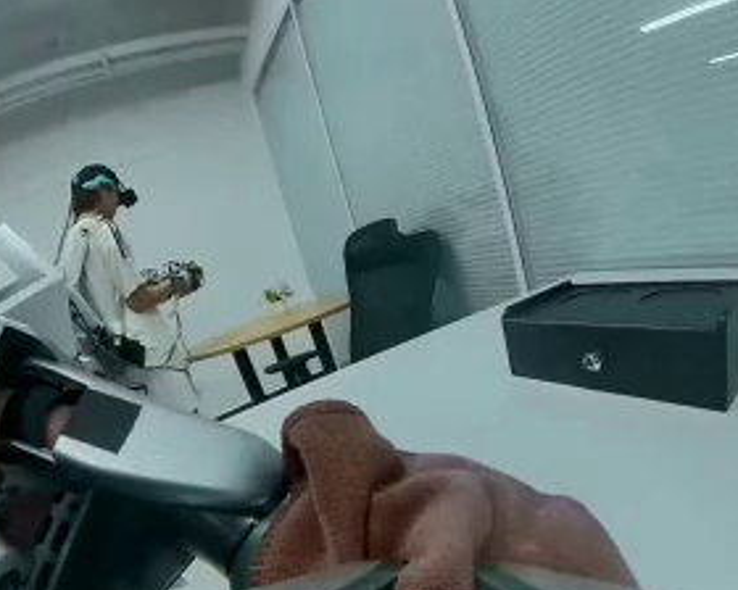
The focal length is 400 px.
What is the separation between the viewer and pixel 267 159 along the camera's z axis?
3.012 meters

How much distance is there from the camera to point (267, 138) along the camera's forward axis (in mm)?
2916

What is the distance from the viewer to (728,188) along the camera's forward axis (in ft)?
1.965

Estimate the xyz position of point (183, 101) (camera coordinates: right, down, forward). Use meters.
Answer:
(-1.385, -1.445, 2.851)

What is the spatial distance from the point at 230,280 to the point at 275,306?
0.793 metres

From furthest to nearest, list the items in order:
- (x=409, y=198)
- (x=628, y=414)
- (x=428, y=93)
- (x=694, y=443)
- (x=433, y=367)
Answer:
(x=409, y=198) > (x=428, y=93) > (x=433, y=367) > (x=628, y=414) > (x=694, y=443)

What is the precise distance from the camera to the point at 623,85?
0.747 meters

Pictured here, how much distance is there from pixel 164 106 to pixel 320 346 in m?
2.239

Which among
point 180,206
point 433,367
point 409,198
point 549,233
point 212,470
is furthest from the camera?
point 180,206

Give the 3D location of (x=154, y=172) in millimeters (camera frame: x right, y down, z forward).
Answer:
(-1535, -897, 2784)

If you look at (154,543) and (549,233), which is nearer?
(154,543)

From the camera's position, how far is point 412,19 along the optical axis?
4.226 feet

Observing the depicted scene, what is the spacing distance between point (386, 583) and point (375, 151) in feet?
5.884

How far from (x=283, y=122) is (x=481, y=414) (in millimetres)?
2601

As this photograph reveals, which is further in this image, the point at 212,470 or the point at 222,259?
the point at 222,259

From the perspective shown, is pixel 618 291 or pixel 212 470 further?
pixel 618 291

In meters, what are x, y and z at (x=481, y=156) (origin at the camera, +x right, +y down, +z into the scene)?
(0.337, -0.441, 1.212)

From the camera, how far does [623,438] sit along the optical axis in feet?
0.827

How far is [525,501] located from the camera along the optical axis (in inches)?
4.16

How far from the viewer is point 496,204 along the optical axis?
1.211 m

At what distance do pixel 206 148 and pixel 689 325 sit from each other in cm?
319.7

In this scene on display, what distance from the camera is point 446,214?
1.443m

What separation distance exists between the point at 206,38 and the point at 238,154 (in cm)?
83.2
